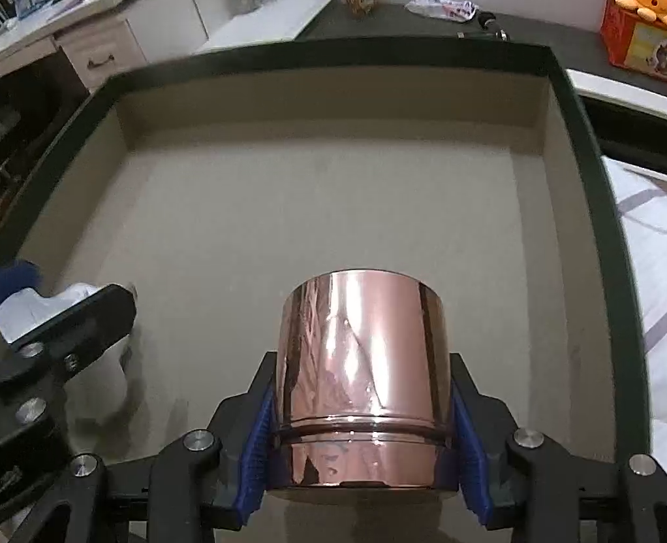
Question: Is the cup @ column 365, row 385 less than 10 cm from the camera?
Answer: yes

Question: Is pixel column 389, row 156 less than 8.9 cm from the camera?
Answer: no

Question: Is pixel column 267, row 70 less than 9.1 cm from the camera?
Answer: no

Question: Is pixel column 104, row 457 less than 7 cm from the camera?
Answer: no

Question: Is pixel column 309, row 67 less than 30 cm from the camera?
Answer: yes

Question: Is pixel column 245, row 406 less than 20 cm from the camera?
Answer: yes

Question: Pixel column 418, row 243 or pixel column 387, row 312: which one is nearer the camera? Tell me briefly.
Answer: Pixel column 387, row 312, by the look of it.

